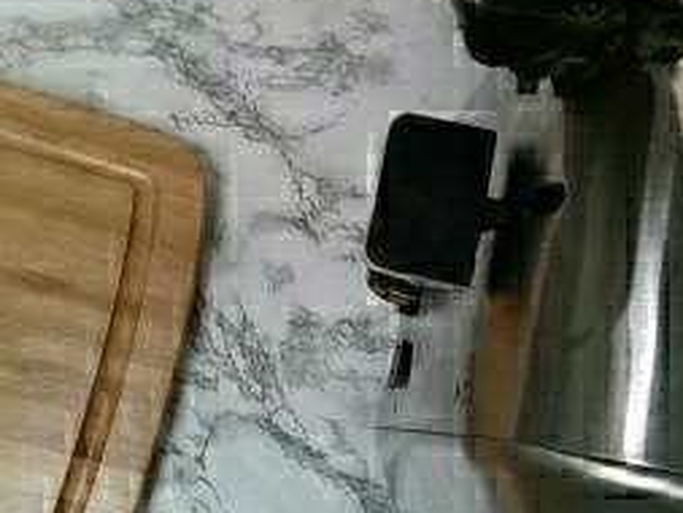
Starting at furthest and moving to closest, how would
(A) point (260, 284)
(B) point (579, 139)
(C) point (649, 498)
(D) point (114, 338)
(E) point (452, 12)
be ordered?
(E) point (452, 12) > (A) point (260, 284) > (D) point (114, 338) > (B) point (579, 139) > (C) point (649, 498)

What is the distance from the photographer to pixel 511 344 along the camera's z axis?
7.31 inches

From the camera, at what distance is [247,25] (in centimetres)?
36.2

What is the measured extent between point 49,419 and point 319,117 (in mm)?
158

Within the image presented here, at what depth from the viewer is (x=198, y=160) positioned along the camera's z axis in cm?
32.9

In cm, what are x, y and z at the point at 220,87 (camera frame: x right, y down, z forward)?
(-5.1, -7.1, 35.5)

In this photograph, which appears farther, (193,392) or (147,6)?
(147,6)

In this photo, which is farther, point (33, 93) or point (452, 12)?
point (452, 12)

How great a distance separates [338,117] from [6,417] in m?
0.172

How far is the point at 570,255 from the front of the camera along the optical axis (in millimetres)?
175

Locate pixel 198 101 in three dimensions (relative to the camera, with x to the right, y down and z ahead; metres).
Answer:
(-0.060, -0.065, 0.353)

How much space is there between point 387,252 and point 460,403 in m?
0.042

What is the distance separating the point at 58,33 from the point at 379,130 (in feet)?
0.453

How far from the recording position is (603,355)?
16.9 centimetres

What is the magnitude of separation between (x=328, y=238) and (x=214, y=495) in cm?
10.9

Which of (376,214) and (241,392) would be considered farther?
(241,392)

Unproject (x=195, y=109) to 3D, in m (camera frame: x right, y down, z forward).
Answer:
(-0.061, -0.062, 0.353)

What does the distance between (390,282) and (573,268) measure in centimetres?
11.0

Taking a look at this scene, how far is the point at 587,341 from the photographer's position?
0.171m

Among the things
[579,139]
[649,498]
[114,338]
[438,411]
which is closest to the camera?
[649,498]

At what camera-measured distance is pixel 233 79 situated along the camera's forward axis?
0.357 m

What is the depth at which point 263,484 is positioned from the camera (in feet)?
1.074

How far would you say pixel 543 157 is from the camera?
0.620ft
